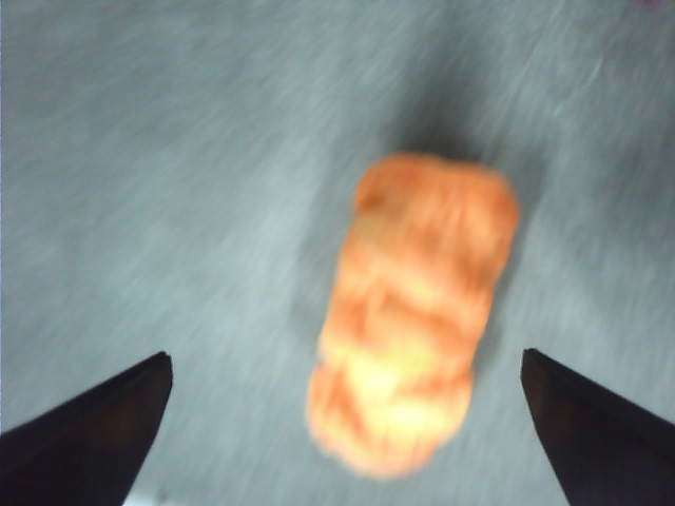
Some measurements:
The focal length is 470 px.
Of the point at (647, 228) and the point at (341, 456), which is a longer way from the camera?
A: the point at (341, 456)
B: the point at (647, 228)
Answer: A
In three-dimensional space, how far apart are the point at (85, 252) and the point at (341, 456)?
A: 8.4 cm
B: 16.2 cm
C: 60.4 cm
D: 31.3 cm
Answer: B
Measure the point at (371, 362) to the point at (647, 228), straight line.
A: 6.7 cm
B: 11.1 cm
C: 18.4 cm
D: 4.1 cm
Answer: B
Depth check: which is nearer the camera, the point at (217, 382) or the point at (545, 83)?
A: the point at (545, 83)
B: the point at (217, 382)
Answer: A
Give an estimate of the distance between the point at (161, 296) and the point at (545, 83).
A: 19.3 cm
B: 35.7 cm
C: 65.8 cm
Answer: A
Camera-to-point at (371, 362) range?
A: 8.4 cm
B: 4.5 cm
C: 29.3 cm
D: 15.7 cm
Answer: D
Depth estimate for the point at (161, 296), please.
A: 23.4 cm
B: 12.5 cm
Answer: A
